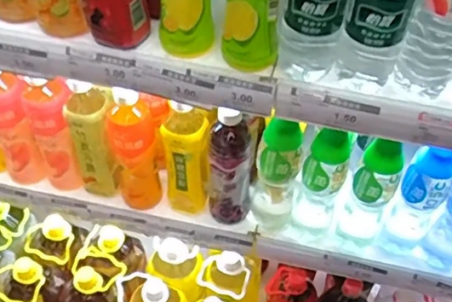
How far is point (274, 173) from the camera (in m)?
0.742
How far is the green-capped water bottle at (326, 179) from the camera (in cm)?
75.5
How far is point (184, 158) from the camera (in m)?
0.759
